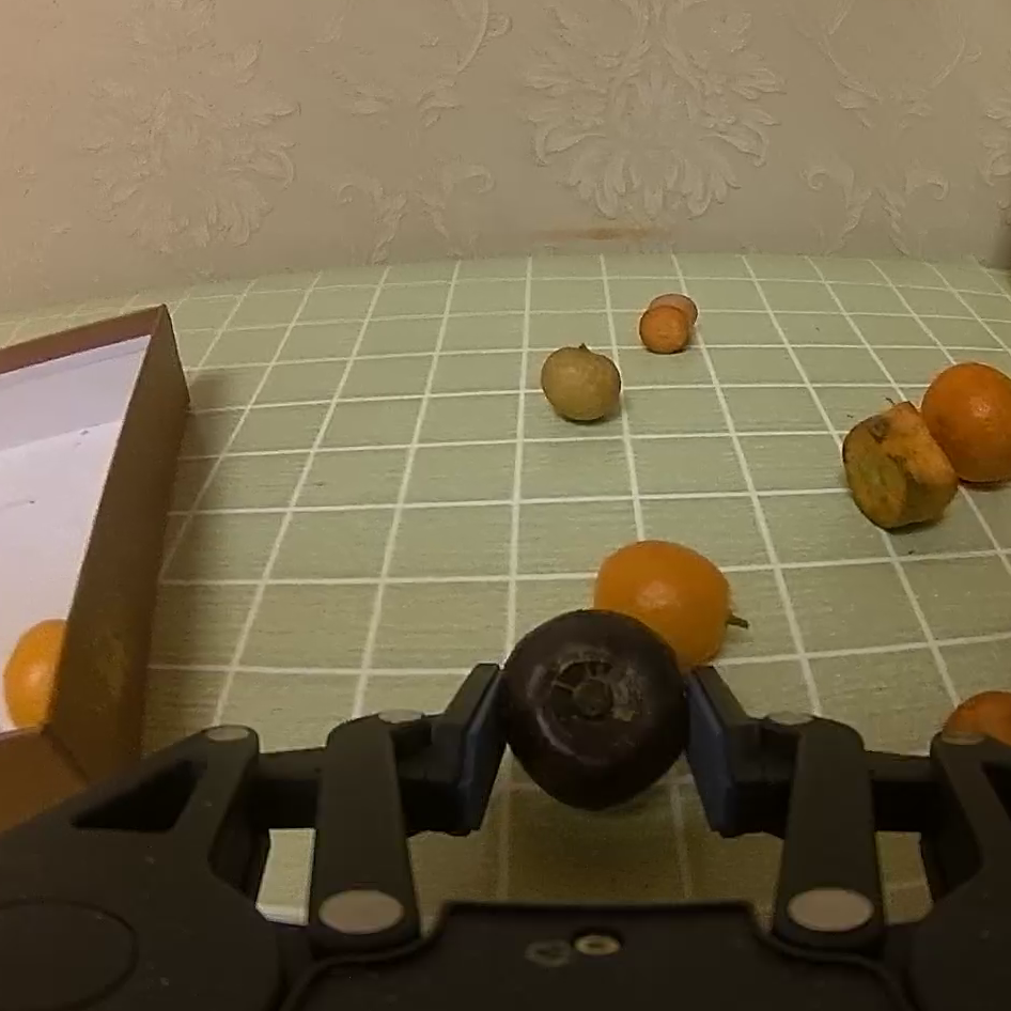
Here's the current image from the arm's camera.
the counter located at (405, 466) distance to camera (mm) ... 264
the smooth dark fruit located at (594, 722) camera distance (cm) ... 13.4
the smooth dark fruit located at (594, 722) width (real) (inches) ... 1.3
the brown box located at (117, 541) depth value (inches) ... 7.2
